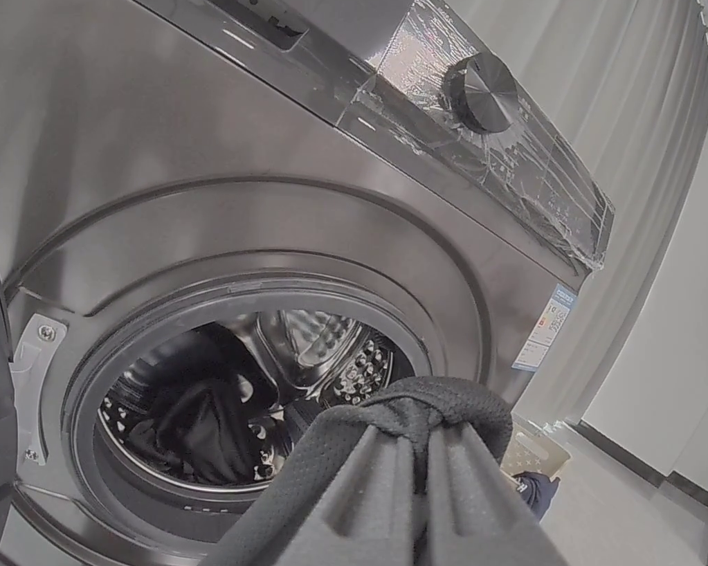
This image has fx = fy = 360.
Compare point (614, 495) with point (131, 434): which one is closer to the camera?
point (131, 434)
How distant is point (493, 272) from point (633, 304) (cm)? Number only.
225.3
Give the depth of point (493, 272) relative to the camera. (Unit: cm) Number only.
30.5
Is point (633, 304) in excess of 70 cm from the lens?
Yep
Which of these is closer to the viewer: point (441, 365) or point (644, 486)?
point (441, 365)
Check: point (168, 300) nearer than 40 cm to camera?
Yep
